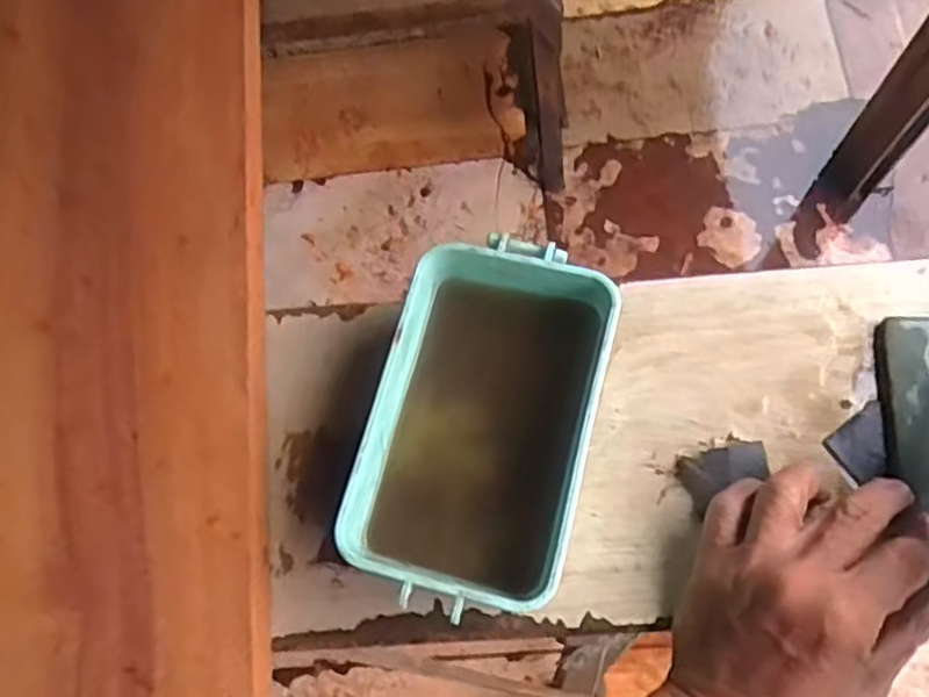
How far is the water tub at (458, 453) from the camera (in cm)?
41.6
